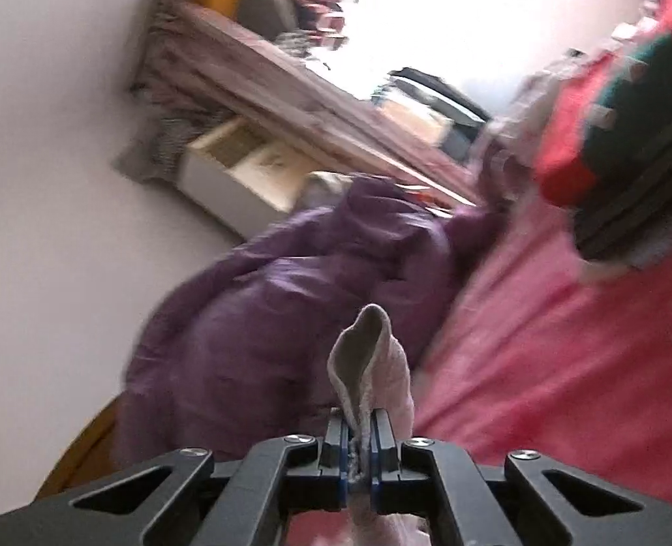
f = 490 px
Q1. Depth check: is point (485, 59) in front of point (310, 340) from the camera's point of view?
A1. no

Q2. What is the true 3D distance from point (355, 276) to point (310, 340) (cm)?
A2. roughly 13 cm

Q3. Camera-to-point (174, 20) range (cm)?
A3. roughly 234 cm

Q4. Is point (109, 128) farther from the camera than point (207, 359)?
A4. yes

Q5. Is point (355, 276) located more distant from the camera compared to point (44, 385)?
A5. no

Q6. what is distance between point (44, 385) and point (207, 359)
Measure in cm.
A6. roughly 113 cm

